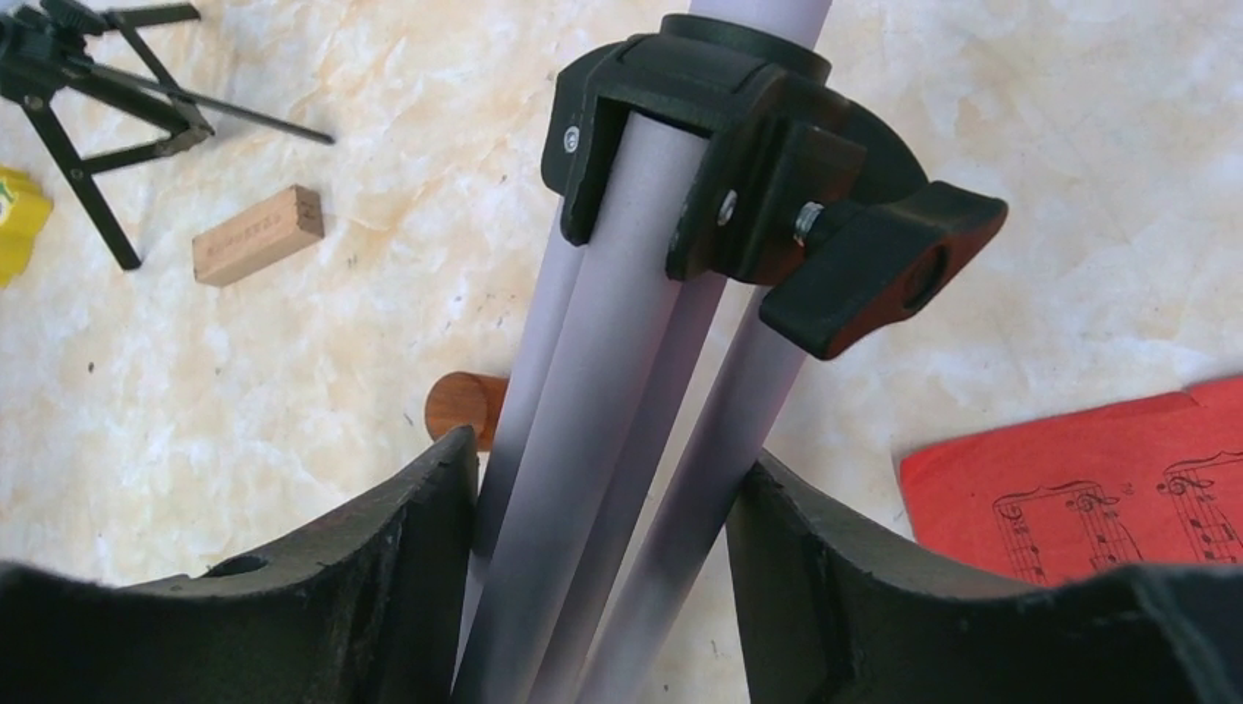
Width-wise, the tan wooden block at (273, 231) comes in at 3 cm.
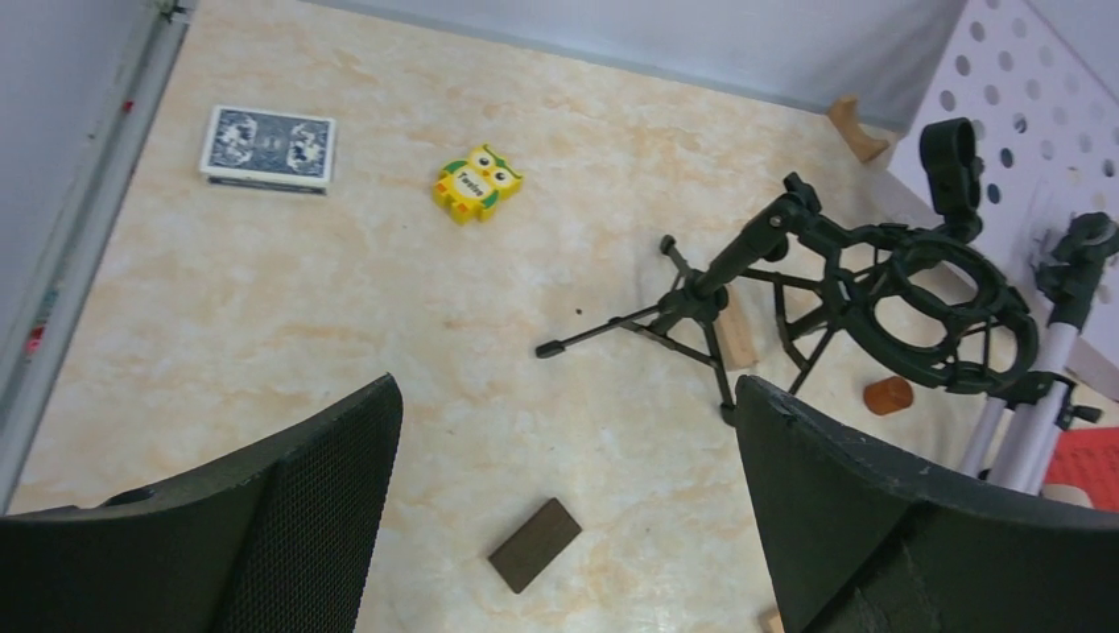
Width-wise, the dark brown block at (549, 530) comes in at 3 cm.
